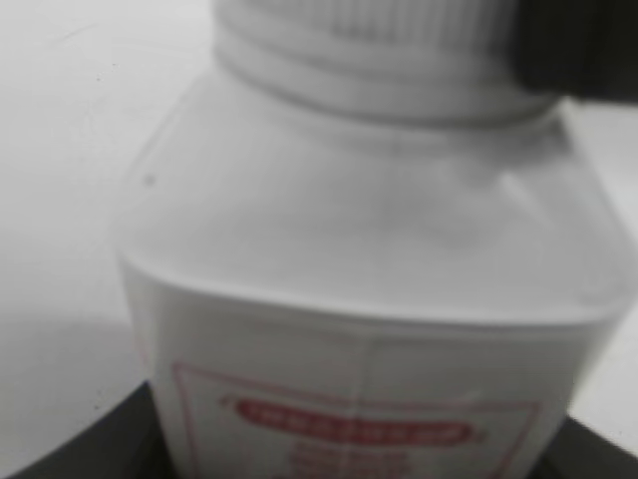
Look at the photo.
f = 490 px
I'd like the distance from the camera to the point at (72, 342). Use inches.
5.7
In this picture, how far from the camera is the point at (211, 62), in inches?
11.3
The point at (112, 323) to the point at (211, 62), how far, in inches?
7.2
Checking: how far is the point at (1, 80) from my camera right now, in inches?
9.9
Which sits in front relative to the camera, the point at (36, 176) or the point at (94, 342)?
point at (94, 342)
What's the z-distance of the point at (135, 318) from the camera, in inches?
6.0
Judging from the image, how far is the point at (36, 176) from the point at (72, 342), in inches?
3.4
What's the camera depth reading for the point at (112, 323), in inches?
5.9
